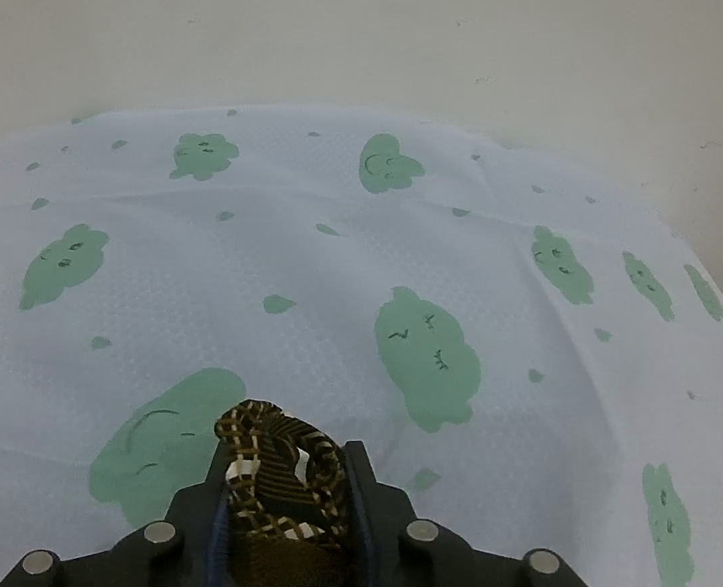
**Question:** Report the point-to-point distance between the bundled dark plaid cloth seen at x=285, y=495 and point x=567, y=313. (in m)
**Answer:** 0.181

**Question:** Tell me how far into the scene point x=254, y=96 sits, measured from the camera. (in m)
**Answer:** 0.306

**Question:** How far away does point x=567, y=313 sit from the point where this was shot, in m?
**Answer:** 0.207

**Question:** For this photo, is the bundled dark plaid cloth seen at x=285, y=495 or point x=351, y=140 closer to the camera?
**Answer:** bundled dark plaid cloth seen at x=285, y=495

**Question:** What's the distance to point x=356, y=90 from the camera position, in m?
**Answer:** 0.309

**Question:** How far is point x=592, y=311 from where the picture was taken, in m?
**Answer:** 0.214

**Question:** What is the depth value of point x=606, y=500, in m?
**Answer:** 0.131

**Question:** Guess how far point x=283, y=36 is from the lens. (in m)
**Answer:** 0.275

